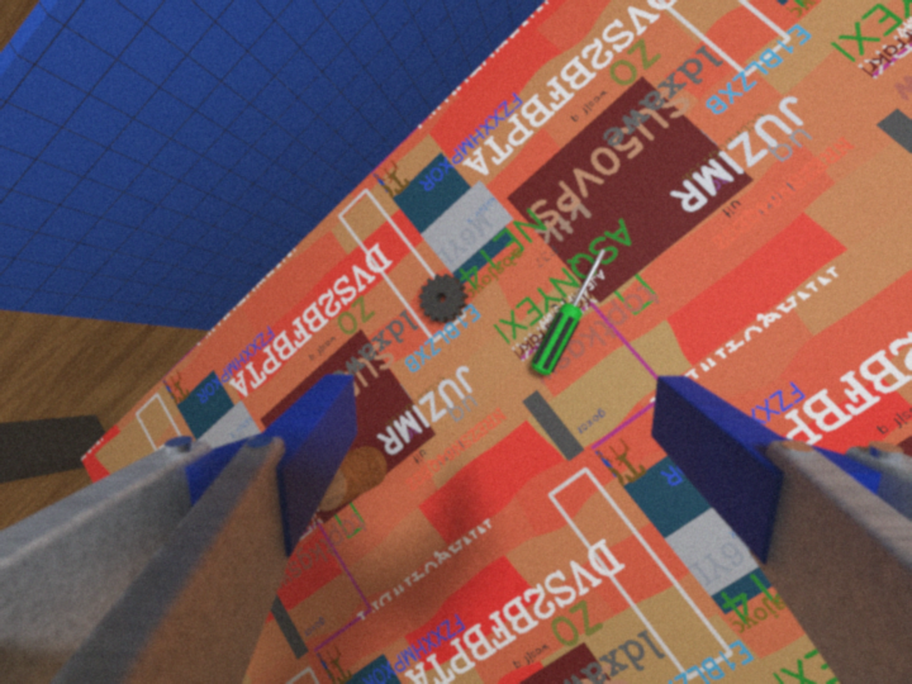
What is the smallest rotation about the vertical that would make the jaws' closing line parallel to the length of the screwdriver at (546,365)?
roughly 62 degrees
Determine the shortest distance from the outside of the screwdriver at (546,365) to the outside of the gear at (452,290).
roughly 8.0 cm
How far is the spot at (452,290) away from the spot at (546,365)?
roughly 11.3 cm
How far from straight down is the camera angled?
roughly 17 degrees
